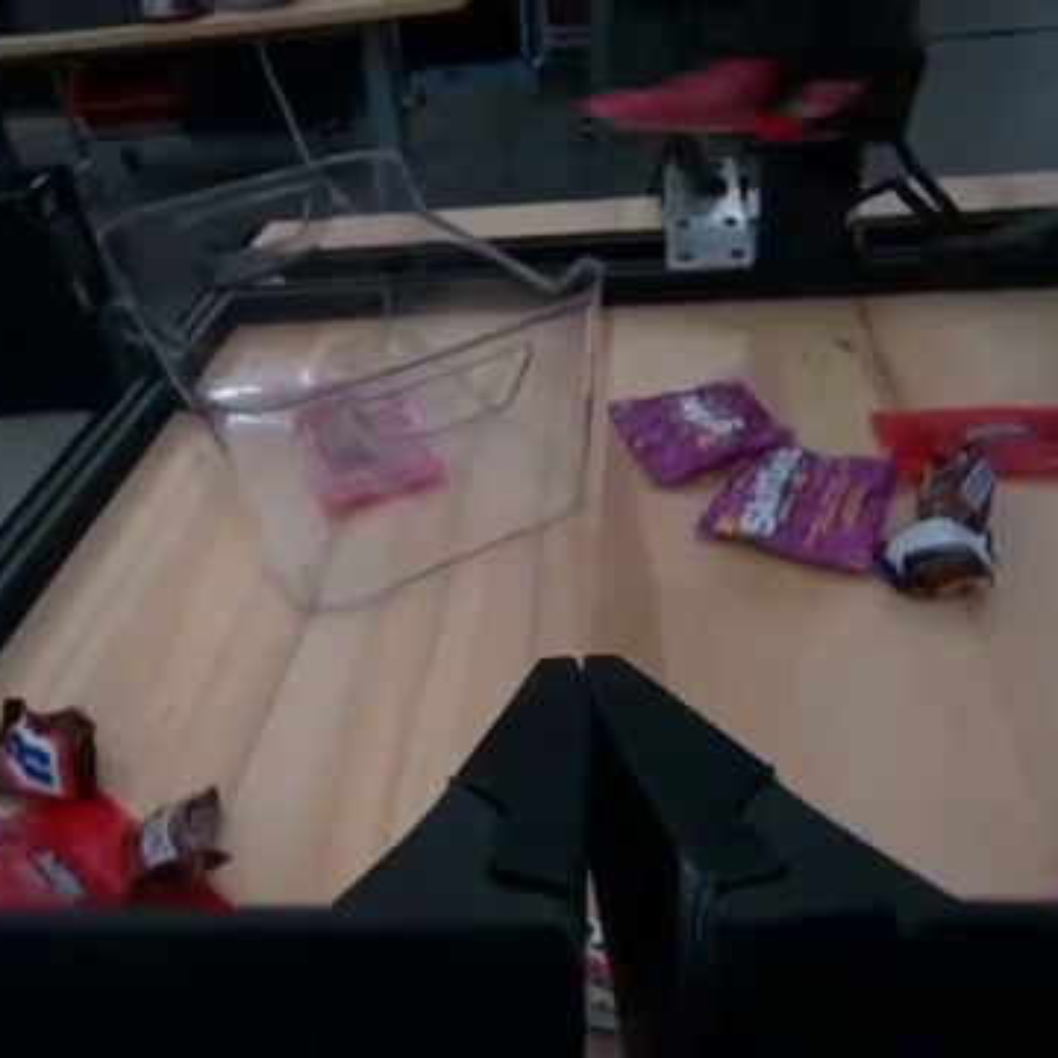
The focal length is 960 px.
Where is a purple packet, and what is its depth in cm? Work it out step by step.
Location: (697, 427)
Endpoints: (631, 447), (755, 403)
Span in pixels = sqrt((755 - 631)^2 + (447 - 403)^2) = 132 px
Physical span: about 6.6 cm
Distance from the camera = focal length * physical span / span in pixels = 960 * 6.6 / 132 = 48.0 cm
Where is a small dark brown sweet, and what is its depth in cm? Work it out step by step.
Location: (39, 765)
Endpoints: (37, 794), (44, 715)
Span in pixels = sqrt((44 - 37)^2 + (794 - 715)^2) = 79 px
Physical span: about 2.7 cm
Distance from the camera = focal length * physical span / span in pixels = 960 * 2.7 / 79 = 32.8 cm
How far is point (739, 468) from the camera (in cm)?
43.3
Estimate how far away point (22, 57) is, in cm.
215.7
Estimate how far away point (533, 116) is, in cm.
353.6
